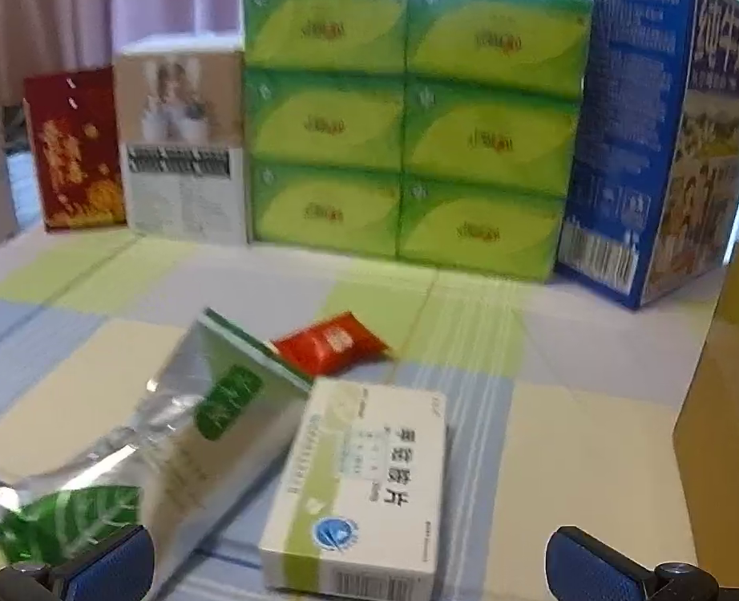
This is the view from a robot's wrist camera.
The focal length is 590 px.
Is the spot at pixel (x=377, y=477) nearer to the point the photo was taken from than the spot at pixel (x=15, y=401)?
yes
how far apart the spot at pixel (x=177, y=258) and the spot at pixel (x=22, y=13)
1501 millimetres
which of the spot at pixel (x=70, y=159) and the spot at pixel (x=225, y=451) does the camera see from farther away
the spot at pixel (x=70, y=159)
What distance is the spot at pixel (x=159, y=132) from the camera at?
507 millimetres
